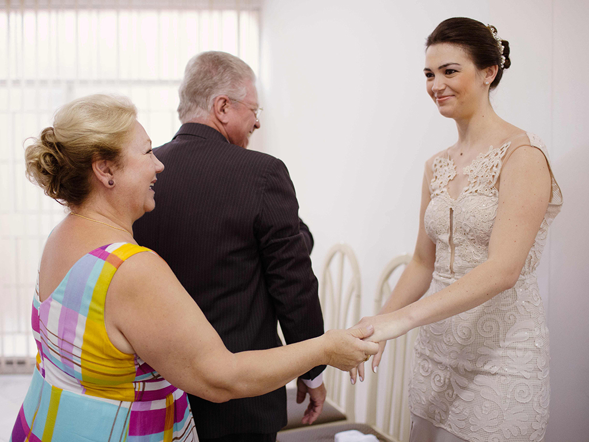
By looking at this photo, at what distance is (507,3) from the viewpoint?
155 cm

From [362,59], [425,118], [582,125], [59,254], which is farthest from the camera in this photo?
[362,59]

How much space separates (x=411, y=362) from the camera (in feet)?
5.87

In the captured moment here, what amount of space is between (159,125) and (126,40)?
741 millimetres

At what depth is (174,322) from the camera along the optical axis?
2.65 ft

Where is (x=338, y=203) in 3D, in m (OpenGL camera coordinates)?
(0.27, 0.11, -2.87)

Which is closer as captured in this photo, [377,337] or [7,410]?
[377,337]

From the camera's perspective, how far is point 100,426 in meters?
0.86

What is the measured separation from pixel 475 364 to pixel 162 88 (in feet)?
11.4

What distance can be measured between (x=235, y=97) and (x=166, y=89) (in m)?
2.85

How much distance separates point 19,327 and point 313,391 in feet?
11.1

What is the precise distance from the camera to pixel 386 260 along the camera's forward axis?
7.43 ft

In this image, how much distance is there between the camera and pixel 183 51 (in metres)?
3.90

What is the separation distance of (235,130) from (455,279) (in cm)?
75

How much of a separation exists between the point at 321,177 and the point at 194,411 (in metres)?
2.12

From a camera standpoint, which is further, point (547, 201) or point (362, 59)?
point (362, 59)

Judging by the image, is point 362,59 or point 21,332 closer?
point 362,59

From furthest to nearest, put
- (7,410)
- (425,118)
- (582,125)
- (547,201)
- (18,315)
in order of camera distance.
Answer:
(18,315), (7,410), (425,118), (582,125), (547,201)

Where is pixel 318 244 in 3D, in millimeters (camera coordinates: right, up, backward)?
(168, -165, -3339)

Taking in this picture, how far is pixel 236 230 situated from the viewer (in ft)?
3.87

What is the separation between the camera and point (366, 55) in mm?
2476

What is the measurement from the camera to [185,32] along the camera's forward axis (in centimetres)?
390

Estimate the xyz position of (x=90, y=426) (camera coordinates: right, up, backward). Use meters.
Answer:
(-0.38, -0.38, -0.85)
